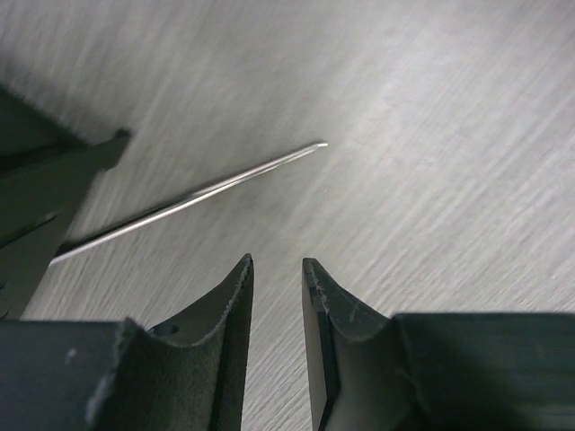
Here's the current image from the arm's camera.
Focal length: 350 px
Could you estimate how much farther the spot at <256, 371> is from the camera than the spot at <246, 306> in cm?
Around 11.0 centimetres
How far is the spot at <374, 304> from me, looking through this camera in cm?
Around 19.6 centimetres
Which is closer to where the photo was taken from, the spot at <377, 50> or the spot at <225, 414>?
The spot at <225, 414>
